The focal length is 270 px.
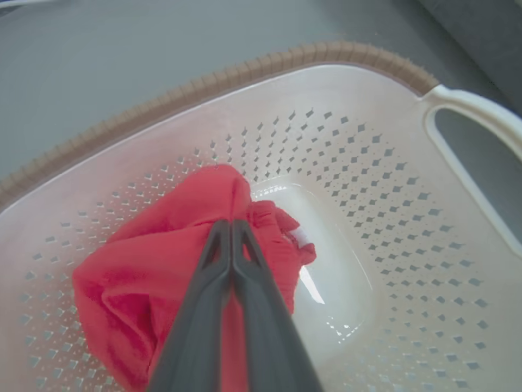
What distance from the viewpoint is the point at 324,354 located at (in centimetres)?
24.8

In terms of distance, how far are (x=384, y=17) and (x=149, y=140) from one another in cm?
37.5

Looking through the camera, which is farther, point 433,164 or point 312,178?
point 312,178

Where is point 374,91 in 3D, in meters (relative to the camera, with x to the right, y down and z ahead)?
(0.065, -0.060, 0.158)

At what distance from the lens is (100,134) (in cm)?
13.0

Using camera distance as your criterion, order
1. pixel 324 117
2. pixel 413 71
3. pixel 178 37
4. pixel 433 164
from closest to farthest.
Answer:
1. pixel 413 71
2. pixel 433 164
3. pixel 324 117
4. pixel 178 37

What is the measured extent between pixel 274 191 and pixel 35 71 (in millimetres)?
336

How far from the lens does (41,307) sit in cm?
16.6

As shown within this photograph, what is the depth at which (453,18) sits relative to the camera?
10.50 inches

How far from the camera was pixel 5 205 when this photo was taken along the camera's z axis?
0.125m

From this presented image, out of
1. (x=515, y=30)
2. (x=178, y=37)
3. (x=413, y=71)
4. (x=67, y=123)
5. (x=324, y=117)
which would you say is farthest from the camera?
(x=178, y=37)

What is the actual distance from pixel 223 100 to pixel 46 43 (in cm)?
33.9

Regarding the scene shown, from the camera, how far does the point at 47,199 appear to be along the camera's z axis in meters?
0.138

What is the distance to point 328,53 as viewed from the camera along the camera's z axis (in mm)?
145

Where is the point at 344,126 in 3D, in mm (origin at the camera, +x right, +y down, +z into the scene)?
(58, -48, 190)

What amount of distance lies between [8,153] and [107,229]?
0.684ft

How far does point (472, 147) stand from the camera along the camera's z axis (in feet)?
1.117

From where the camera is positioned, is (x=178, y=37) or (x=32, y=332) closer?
(x=32, y=332)

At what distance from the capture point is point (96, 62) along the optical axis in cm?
31.4

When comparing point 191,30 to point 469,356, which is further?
point 191,30

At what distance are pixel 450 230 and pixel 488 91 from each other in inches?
8.17

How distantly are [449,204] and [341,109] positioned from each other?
3.36 inches

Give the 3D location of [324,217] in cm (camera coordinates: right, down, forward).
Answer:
(6.3, 2.2, 27.5)
